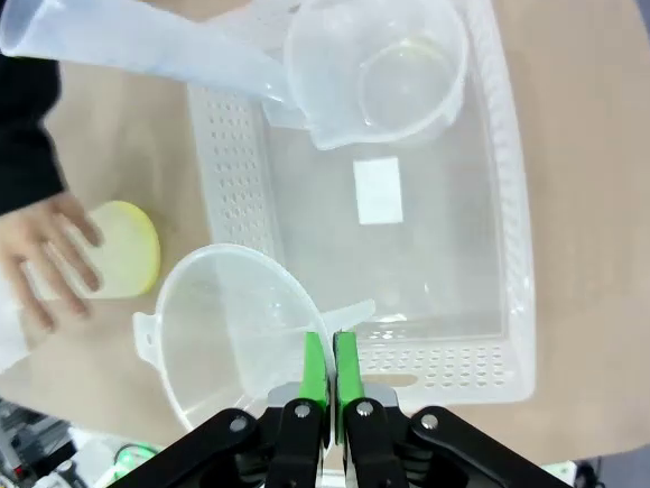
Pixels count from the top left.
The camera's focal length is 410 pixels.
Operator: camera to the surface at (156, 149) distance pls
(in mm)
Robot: Approx. 389 mm
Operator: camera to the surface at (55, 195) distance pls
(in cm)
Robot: Approx. 30.7 cm
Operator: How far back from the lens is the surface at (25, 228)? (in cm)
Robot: Approx. 28.7 cm
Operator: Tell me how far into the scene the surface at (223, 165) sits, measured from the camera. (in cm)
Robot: Approx. 29.8 cm
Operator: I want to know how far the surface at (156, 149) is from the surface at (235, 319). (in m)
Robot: Approx. 0.278 m
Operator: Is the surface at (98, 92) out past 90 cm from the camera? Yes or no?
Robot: No
